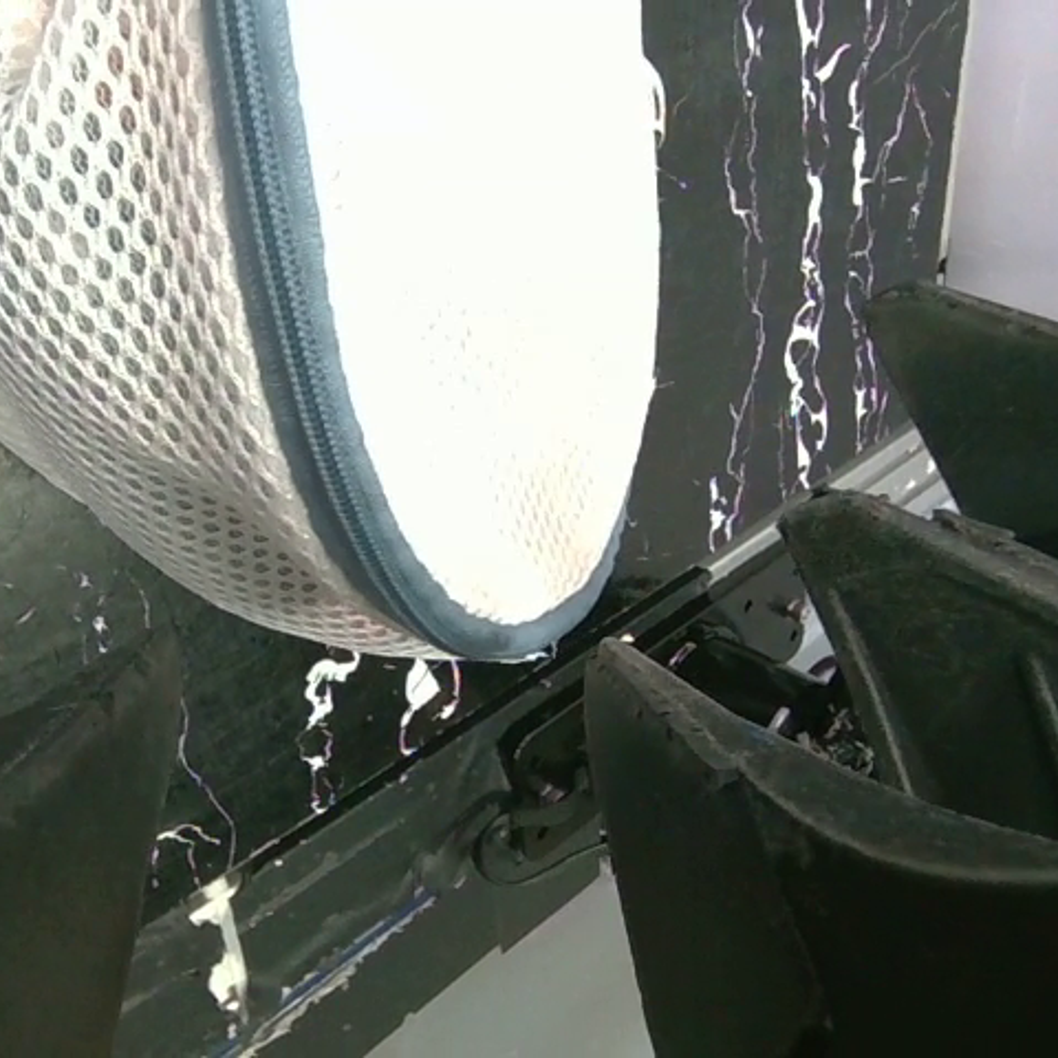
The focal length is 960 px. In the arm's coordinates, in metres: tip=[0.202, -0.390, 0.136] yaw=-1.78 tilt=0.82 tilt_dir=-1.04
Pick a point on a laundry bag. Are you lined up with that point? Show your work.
Laundry bag: pixel (256, 225)
Going straight down, the gripper lands at: (84, 476)
Gap right in the image ≈ -0.025 m (measured parallel to the ground, though from here the point appears right of the landing spot)
Gap up in the image ≈ 0.064 m
Image right, in the arm's axes = (cos(yaw), sin(yaw)) = (cos(-1.78), sin(-1.78)) = (-0.208, -0.978)
Image up, in the arm's axes = (-sin(yaw), cos(yaw)) = (0.978, -0.208)
Move = gap right × image right + gap up × image up = -0.025 × (-0.208, -0.978) + 0.064 × (0.978, -0.208) = (0.068, 0.011) m
New position = tip + move = (0.202, -0.390) + (0.068, 0.011) = (0.270, -0.379) m
Length of the move = √(0.068² + 0.011²) = 0.069 m
Lined up (within 0.02 m)? 0.069 ≥ 0.02, so no
